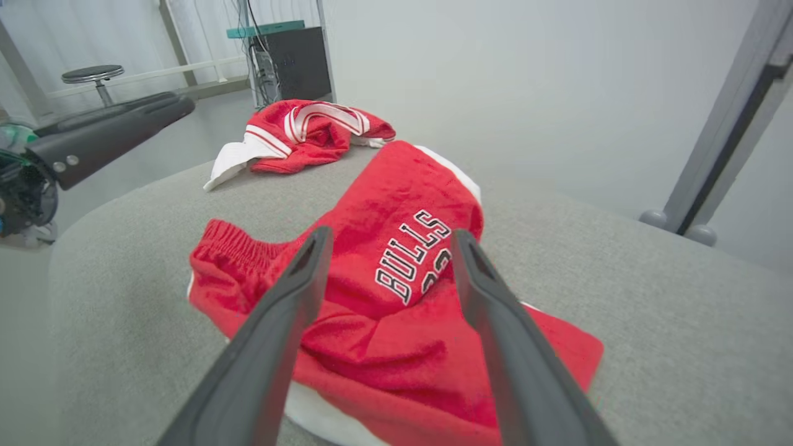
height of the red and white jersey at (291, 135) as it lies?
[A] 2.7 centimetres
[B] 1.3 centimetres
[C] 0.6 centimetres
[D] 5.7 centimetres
[D] 5.7 centimetres
